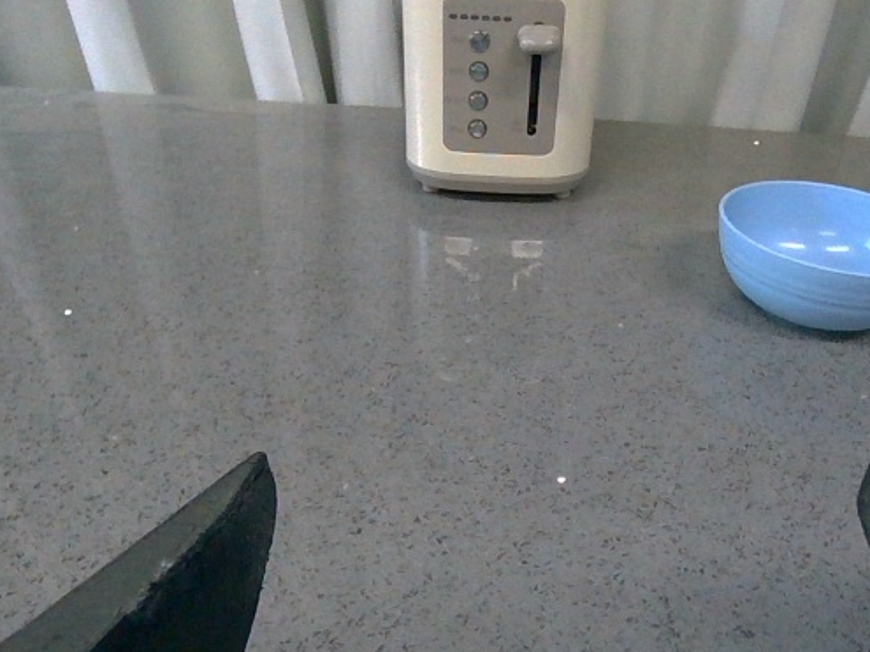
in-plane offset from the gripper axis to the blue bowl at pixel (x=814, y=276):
right: 6 inches and down: 4 inches
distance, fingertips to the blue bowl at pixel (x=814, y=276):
12 inches
